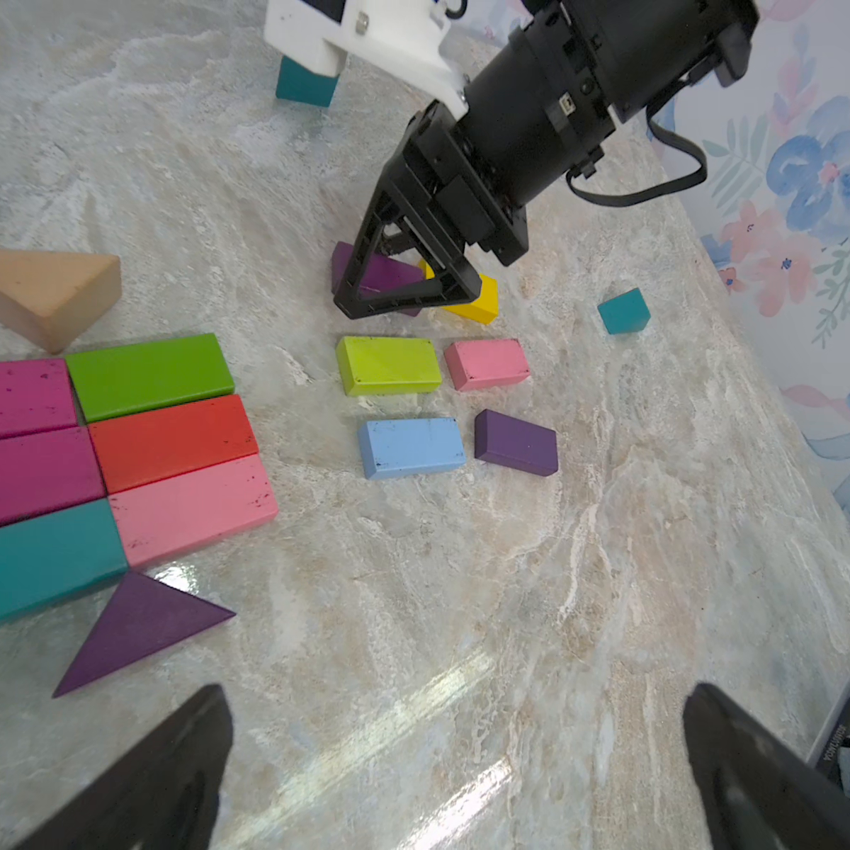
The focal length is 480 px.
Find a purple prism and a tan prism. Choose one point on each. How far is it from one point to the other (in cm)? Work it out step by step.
Purple prism: pixel (137, 632), depth ≈ 16.8 cm
Tan prism: pixel (35, 291), depth ≈ 18.8 cm
Difference in the image plane ≈ 13.0 cm
Depth difference = 18.8 - 16.8 = 2.0 cm
Distance = √(difference in the image plane² + depth difference²) = √(13.0² + 2.0²) = 13.2 cm
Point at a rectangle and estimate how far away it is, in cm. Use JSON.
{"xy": [85, 455], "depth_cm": 19.0}
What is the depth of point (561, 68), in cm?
19.7
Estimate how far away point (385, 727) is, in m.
0.228
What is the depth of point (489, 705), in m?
0.258
